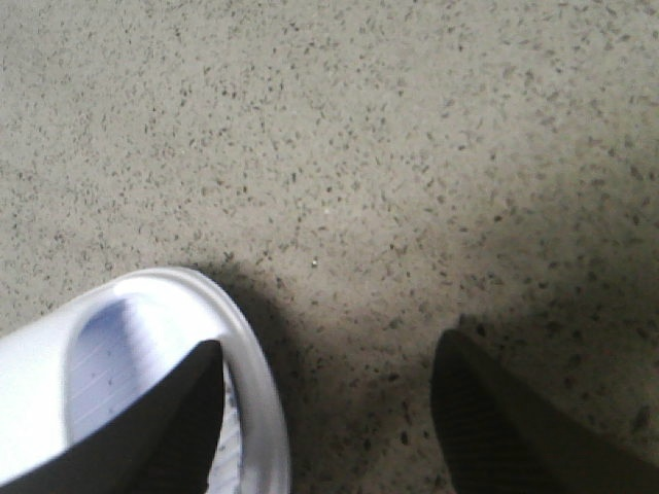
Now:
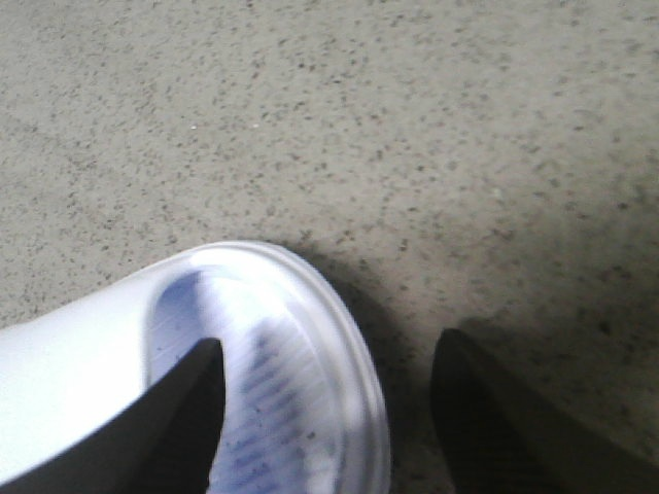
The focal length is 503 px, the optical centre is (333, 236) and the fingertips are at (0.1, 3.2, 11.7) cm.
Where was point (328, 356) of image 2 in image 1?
[235, 374]
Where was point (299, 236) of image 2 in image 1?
[223, 258]
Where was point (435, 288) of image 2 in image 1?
[341, 302]
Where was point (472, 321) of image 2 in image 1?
[372, 331]
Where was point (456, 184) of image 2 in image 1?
[359, 203]
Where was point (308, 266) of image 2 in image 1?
[219, 289]
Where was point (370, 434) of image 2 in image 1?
[269, 444]
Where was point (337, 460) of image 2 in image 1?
[240, 469]
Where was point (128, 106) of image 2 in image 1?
[66, 136]
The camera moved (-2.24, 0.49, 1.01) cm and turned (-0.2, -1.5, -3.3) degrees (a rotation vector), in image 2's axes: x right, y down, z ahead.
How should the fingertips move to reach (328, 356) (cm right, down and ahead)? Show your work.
Same point in image 1: (235, 374)
Lens distortion: small
Without the rotation = (235, 374) rotated by (0.2, 1.5, 3.3) degrees = (241, 366)
Parallax in x = 241 − 328 = -87 px
Pixels from centre = 241 − 333 = -92 px
Depth = (focal length × move right − pixels from centre × move ahead) / parallax = (503 × (-2.24) − (-92) × 1.01) / (-87) = (-1126.72 − (-92.92)) / (-87) = -1033.8 / (-87) = 11.9 cm
Right of the camera = (x − centre x) × depth / focal length = (328 − 333) × 11.9 / 503 = -0.1 cm
Down from the camera = (y − centre y) × depth / focal length = (356 − 236) × 11.9 / 503 = 2.8 cm
From the fingertips = (right, down, depth) − fingertips = (-0.1, 2.8, 11.9) − (0.1, 3.2, 11.7) = (-0.2, -0.4, 0.2) cm
Is that point where the fingertips would close? yes
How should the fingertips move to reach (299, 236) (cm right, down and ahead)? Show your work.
Same point in image 1: (223, 258)
Lens distortion: small
Without the rotation = (223, 258) rotated by (0.2, 1.5, 3.3) degrees = (236, 250)
Parallax in x = 236 − 299 = -63 px
Pixels from centre = 236 − 333 = -97 px
Depth = (focal length × move right − pixels from centre × move ahead) / parallax = (503 × (-2.24) − (-97) × 1.01) / (-63) = (-1126.72 − (-97.97)) / (-63) = -1028.75 / (-63) = 16.3 cm
Right of the camera = (x − centre x) × depth / focal length = (299 − 333) × 16.3 / 503 = -1.1 cm
Down from the camera = (y − centre y) × depth / focal length = (236 − 236) × 16.3 / 503 = 0.0 cm
From the fingertips = (right, down, depth) − fingertips = (-1.1, 0.0, 16.3) − (0.1, 3.2, 11.7) = (-1.2, -3.2, 4.6) cm
Is that point where the fingertips would close? no
